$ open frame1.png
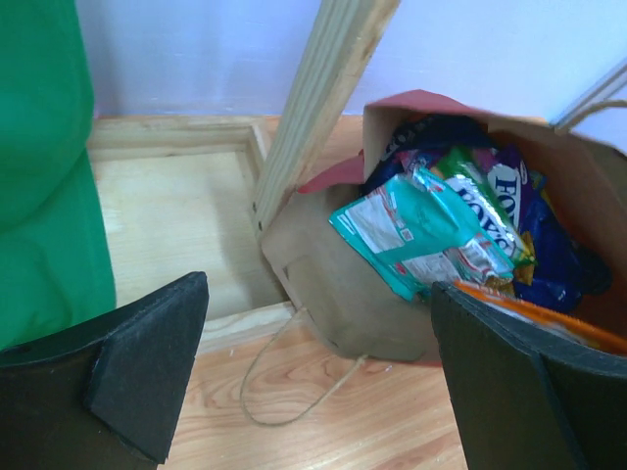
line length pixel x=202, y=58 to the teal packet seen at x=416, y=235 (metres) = 0.29
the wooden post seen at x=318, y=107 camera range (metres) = 0.25
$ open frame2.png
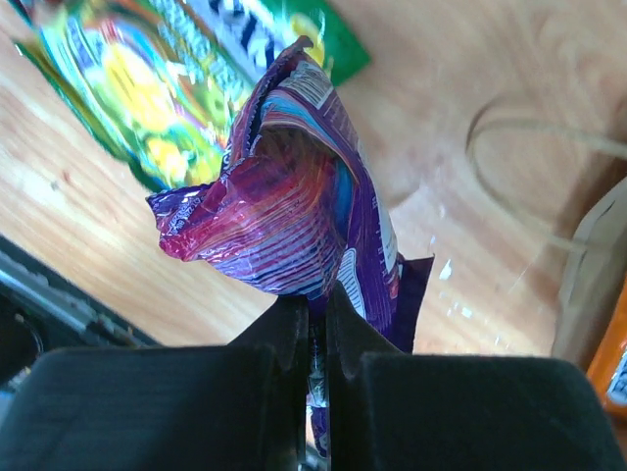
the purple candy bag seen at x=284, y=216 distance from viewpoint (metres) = 0.10
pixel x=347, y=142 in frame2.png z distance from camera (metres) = 0.14
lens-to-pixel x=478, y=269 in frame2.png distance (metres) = 0.29
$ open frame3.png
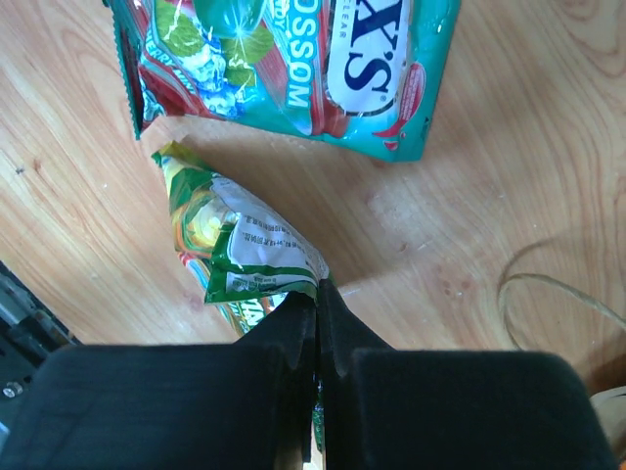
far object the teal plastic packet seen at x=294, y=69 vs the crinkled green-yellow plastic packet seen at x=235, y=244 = teal plastic packet
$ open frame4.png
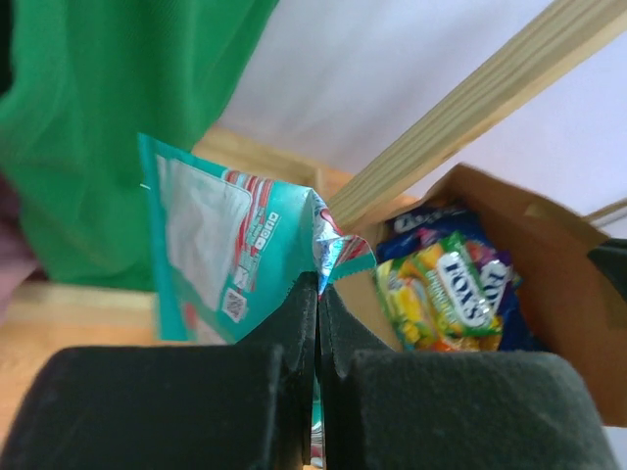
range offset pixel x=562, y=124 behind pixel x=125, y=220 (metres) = 0.25
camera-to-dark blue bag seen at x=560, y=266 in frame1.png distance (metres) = 0.39
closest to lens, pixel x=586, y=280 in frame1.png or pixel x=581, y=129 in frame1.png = pixel x=586, y=280 in frame1.png
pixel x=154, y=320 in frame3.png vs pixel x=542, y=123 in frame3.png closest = pixel x=542, y=123 in frame3.png
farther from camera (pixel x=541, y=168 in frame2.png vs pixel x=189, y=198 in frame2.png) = pixel x=541, y=168 in frame2.png
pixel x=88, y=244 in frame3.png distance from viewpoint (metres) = 0.26
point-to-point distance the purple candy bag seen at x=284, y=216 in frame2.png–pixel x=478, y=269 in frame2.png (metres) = 0.23
